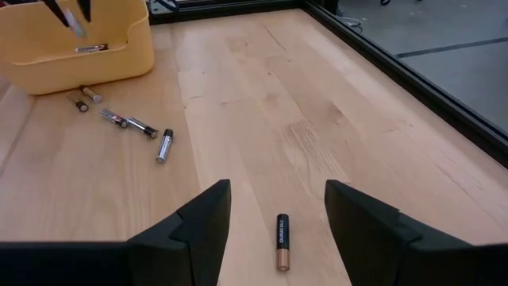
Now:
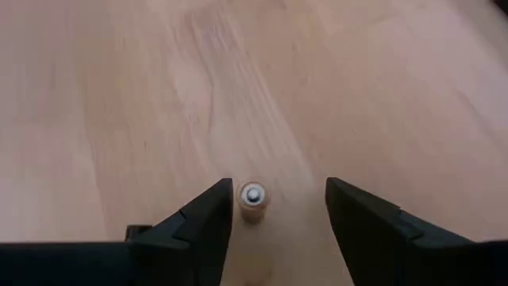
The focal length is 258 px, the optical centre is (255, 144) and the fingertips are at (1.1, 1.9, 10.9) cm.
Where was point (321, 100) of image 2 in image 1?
[364, 168]
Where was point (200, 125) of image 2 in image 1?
[303, 175]
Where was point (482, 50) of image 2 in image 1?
[454, 150]
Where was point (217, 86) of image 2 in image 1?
[309, 158]
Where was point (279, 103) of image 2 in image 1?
[342, 167]
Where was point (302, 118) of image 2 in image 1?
[355, 175]
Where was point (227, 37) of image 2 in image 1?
[311, 137]
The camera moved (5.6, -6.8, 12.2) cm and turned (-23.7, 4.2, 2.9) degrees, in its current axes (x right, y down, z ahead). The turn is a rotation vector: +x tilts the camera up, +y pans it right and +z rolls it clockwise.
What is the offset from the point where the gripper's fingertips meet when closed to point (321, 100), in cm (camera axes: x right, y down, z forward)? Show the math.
In image 1: (364, 168)
Lens distortion: small
With the camera's turn undone = (364, 168) rotated by (23.7, -4.2, -2.9) degrees = (346, 54)
Disparity in y = 54 − 100 = -46 px
Pixels from centre = 54 − 144 = -90 px
Depth = (focal length × move down − pixels from centre × move ahead) / disparity = (258 × (-6.8) − (-90) × 12.2) / (-46) = (-1754.4 − (-1098)) / (-46) = -656.4 / (-46) = 14.3 cm
Right of the camera = (x − centre x) × depth / focal length = (321 − 255) × 14.3 / 258 = 3.7 cm
Down from the camera = (y − centre y) × depth / focal length = (100 − 144) × 14.3 / 258 = -2.4 cm
Offset = (right, down, depth) − fingertips = (3.7, -2.4, 14.3) − (1.1, 1.9, 10.9) = (2.6, -4.3, 3.4) cm
Between the fingers? no
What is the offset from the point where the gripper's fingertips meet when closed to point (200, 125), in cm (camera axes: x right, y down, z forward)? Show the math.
In image 1: (303, 175)
Lens distortion: small
With the camera's turn undone = (303, 175) rotated by (23.7, -4.2, -2.9) degrees = (284, 64)
Disparity in x = 284 − 200 = 84 px
Pixels from centre = 284 − 255 = 29 px
Depth = (focal length × move right − pixels from centre × move ahead) / disparity = (258 × 5.6 − 29 × 12.2) / 84 = (1444.8 − 353.8) / 84 = 1091 / 84 = 13.0 cm
Right of the camera = (x − centre x) × depth / focal length = (200 − 255) × 13.0 / 258 = -2.8 cm
Down from the camera = (y − centre y) × depth / focal length = (125 − 144) × 13.0 / 258 = -1.0 cm
Offset = (right, down, depth) − fingertips = (-2.8, -1.0, 13.0) − (1.1, 1.9, 10.9) = (-3.9, -2.9, 2.1) cm
Between the fingers? no
